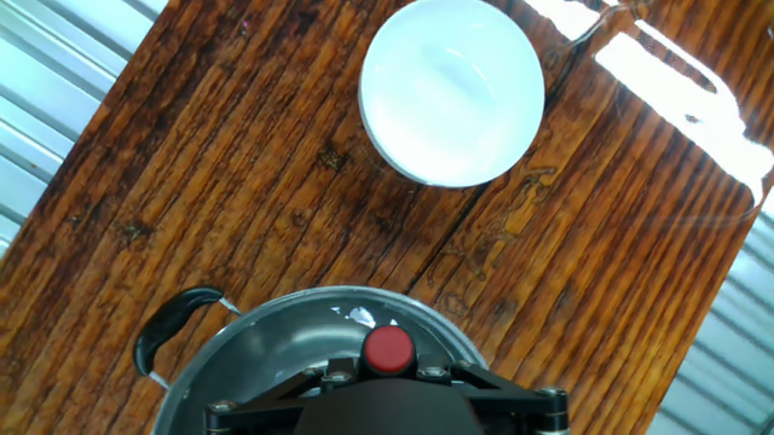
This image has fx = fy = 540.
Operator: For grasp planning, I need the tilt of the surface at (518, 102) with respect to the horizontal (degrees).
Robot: 71 deg.
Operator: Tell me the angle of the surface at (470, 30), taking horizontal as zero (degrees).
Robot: 64 deg.
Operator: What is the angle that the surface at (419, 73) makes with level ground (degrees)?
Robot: 7 deg.
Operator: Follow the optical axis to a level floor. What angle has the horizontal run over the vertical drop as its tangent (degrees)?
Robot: 11 deg.
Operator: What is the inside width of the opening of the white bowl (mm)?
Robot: 148 mm.
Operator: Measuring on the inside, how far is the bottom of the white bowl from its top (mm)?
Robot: 60 mm.
